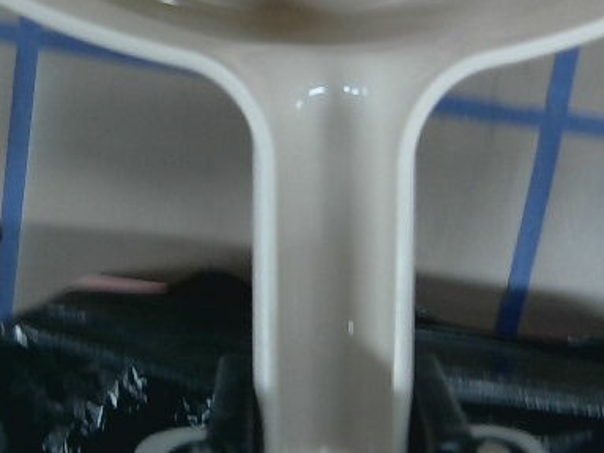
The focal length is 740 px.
Query: So how much further back is the spot at pixel (593, 335) than the spot at pixel (347, 109), then? Use a full sentence.
Result: Measured from the camera, the spot at pixel (593, 335) sits behind the spot at pixel (347, 109) by 21.0 cm.
Query: How far is it from the spot at pixel (522, 125) over to the spot at pixel (37, 313)? Use a full sentence.
Result: The distance from the spot at pixel (522, 125) to the spot at pixel (37, 313) is 22.2 cm.
Query: Depth to the spot at pixel (522, 125), please. Use a full sentence.
Result: The camera sees the spot at pixel (522, 125) at a depth of 33.5 cm.
